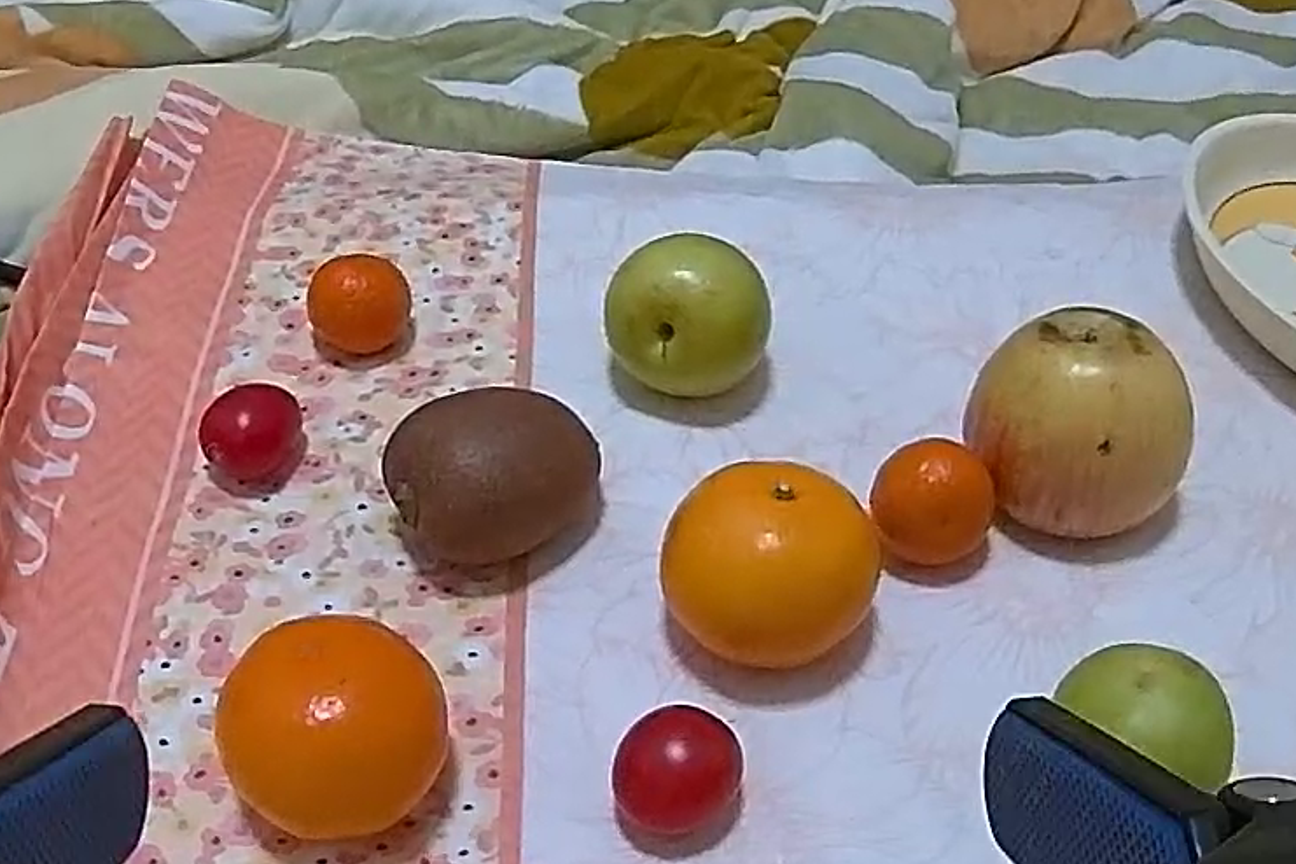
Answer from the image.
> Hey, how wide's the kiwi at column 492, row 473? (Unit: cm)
about 6.1 centimetres
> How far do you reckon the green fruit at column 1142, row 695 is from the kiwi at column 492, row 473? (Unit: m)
about 0.185 metres
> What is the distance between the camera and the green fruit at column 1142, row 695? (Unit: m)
about 0.290 metres
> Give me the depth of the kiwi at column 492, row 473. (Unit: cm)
about 36.6 centimetres
